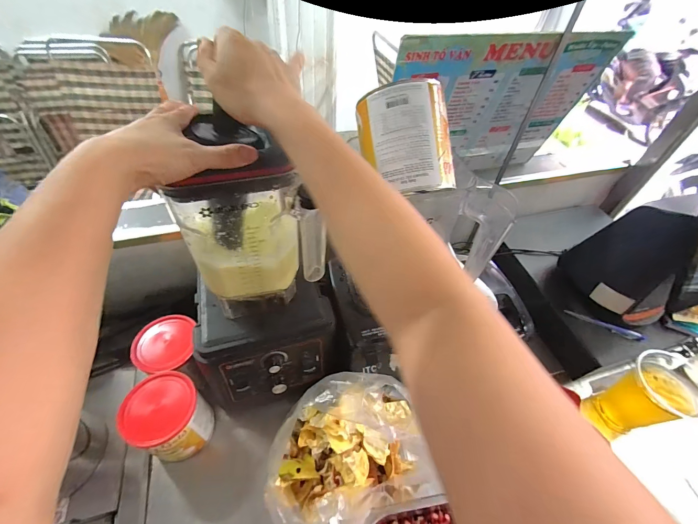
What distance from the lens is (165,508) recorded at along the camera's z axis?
1.534 ft

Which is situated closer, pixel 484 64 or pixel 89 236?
pixel 89 236

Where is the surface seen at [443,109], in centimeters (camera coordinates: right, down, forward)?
(10.0, -16.3, 33.7)

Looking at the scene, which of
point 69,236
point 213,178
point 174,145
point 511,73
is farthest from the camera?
point 511,73

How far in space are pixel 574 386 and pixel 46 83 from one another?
2.752 meters

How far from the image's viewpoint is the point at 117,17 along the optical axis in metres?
1.713

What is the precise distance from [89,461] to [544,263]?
919 millimetres

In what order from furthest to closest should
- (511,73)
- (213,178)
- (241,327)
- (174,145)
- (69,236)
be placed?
1. (511,73)
2. (241,327)
3. (213,178)
4. (174,145)
5. (69,236)

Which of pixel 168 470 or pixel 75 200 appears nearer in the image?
pixel 75 200

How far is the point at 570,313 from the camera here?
2.050 ft

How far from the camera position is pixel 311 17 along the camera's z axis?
1.780 metres

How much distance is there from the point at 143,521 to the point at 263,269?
417 millimetres

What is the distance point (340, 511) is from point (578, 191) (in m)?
0.909

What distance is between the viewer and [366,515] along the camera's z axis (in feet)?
1.268

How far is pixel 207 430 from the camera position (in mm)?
504

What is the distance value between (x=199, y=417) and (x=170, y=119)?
16.70 inches

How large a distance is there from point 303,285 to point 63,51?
204.1 centimetres

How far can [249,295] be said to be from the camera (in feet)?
1.423

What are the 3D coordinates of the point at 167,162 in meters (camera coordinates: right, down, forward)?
(-0.144, -0.079, 0.251)

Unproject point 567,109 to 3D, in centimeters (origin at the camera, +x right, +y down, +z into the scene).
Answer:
(44.1, -30.8, 63.8)

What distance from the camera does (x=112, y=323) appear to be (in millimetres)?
592

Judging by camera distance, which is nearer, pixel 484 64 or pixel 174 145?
pixel 174 145

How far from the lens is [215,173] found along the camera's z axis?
11.08 inches
